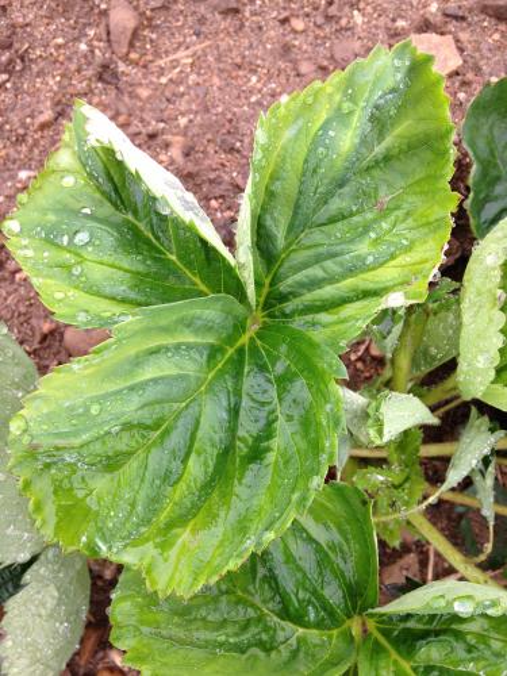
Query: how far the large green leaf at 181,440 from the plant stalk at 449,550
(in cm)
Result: 9.7 cm
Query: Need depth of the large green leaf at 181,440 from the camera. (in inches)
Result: That's 10.9 in.
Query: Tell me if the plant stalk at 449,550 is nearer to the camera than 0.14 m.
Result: no
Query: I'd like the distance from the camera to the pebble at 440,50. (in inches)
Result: The pebble at 440,50 sits about 14.6 in away.
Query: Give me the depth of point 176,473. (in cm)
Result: The depth is 27.8 cm.
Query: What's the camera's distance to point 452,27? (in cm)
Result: 37.9 cm, roughly.
